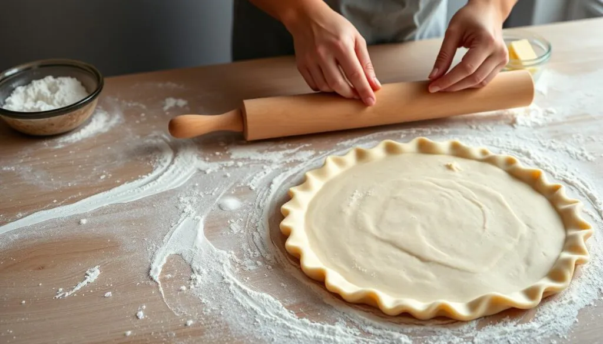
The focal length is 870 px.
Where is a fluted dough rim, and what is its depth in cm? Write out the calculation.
Location: (441, 306)
Endpoints: (282, 221), (586, 248)
Span in the image = √((586 - 282)² + (248 - 221)²) = 305 px
Real span ≈ 28.3 cm
Depth = focal length × real span / span in the image = 870 × 28.3 / 305 = 80.7 cm
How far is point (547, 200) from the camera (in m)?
0.853
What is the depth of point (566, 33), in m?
1.126
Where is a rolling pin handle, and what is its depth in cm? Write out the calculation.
Location: (205, 124)
Endpoints: (168, 128), (242, 120)
Span in the image = √((242 - 168)² + (128 - 120)²) = 74 px
Real span ≈ 8.1 cm
Depth = focal length × real span / span in the image = 870 × 8.1 / 74 = 95.2 cm
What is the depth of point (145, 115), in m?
1.014
